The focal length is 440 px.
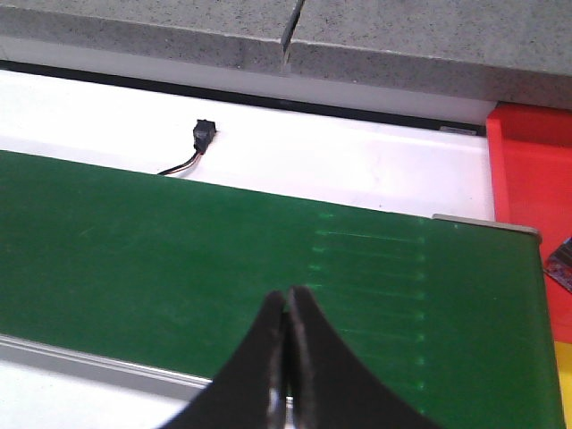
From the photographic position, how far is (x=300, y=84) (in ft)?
1.61

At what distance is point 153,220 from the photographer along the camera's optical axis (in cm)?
33.9

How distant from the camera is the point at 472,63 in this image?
1.351 feet

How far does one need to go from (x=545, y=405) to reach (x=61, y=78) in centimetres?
59.1

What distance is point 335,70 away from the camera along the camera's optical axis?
1.478ft

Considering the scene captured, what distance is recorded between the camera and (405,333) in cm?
28.3

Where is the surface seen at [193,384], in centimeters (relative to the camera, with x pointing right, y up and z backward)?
(-5.5, -11.1, -27.2)

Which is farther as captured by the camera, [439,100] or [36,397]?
[439,100]

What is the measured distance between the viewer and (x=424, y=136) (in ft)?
1.60

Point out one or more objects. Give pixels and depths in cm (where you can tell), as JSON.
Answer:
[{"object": "yellow strip", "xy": [563, 385]}, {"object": "red tray", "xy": [535, 197], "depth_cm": 43.3}, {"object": "green belt", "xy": [180, 251], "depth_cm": 32.2}]

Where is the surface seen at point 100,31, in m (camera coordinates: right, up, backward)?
(-0.197, 0.186, -0.478)

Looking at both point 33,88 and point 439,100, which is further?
point 33,88

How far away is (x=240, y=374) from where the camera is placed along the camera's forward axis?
0.07m

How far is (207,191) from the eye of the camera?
354 millimetres

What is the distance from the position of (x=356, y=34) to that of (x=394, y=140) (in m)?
0.12

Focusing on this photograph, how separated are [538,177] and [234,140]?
31.7 centimetres

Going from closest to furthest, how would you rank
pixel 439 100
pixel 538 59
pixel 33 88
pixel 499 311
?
pixel 499 311
pixel 538 59
pixel 439 100
pixel 33 88
